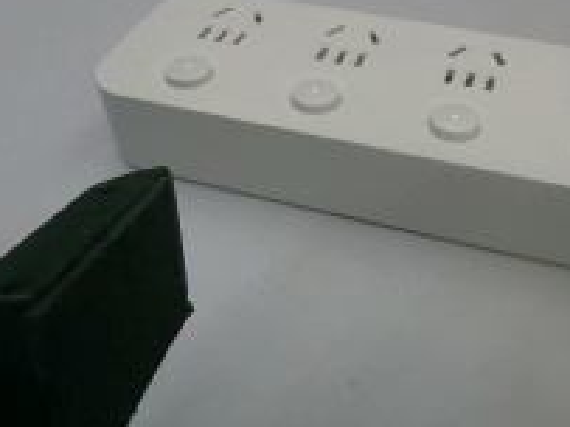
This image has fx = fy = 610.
Need the camera-distance difference: the surface at column 315, row 394 minus the surface at column 172, row 265. [m] A rough figure will do.
The surface at column 315, row 394 sits 0.05 metres further back.

For my depth test, please say which of the surface at column 234, row 164 and the surface at column 88, row 63 is the farther object.
It would be the surface at column 88, row 63.

Taking depth into account, what's the distance between the surface at column 428, row 318 and the power strip located at column 425, row 122, in m? A rough figure will do.
The distance is about 0.06 metres.

What's the distance between the surface at column 327, row 363 and the surface at column 172, row 265, in m? A rough figure will do.
Around 0.07 metres, point to point.

